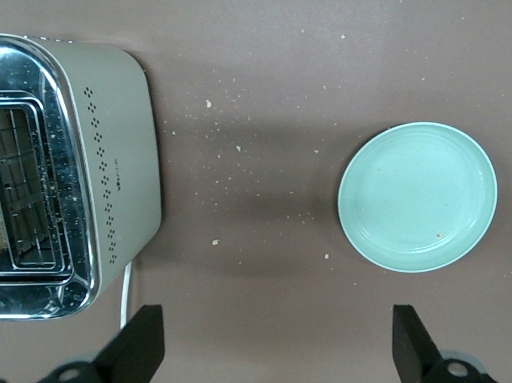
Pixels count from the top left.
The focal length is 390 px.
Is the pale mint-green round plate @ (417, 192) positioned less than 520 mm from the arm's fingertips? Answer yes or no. yes
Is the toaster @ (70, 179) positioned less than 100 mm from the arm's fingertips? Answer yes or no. no
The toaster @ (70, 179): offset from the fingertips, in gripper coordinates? 179 mm to the left, then 38 mm up, then 152 mm forward
